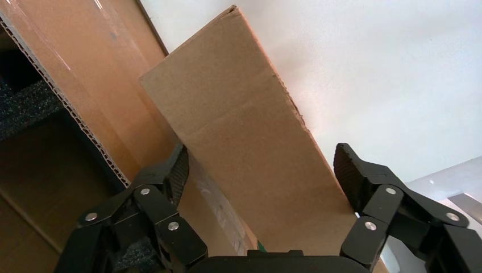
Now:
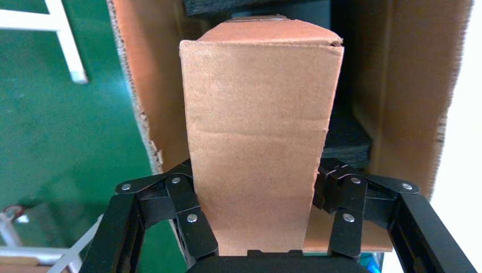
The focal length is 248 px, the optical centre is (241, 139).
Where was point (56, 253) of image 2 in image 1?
out of view
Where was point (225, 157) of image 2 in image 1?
moved
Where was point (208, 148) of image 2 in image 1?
moved
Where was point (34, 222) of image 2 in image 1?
out of view
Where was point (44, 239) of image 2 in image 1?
out of view
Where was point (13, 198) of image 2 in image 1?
out of view
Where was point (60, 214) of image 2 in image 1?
out of view
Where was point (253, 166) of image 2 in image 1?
moved
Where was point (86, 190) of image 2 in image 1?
out of view
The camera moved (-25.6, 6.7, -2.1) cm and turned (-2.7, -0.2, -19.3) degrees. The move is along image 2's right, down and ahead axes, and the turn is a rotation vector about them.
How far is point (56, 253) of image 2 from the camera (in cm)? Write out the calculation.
Same point in image 1: out of view, so can't triangulate
Depth ≈ 107.0 cm
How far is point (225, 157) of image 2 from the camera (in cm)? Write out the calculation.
Same point in image 1: it moved, so can't triangulate
Depth ≈ 10.8 cm
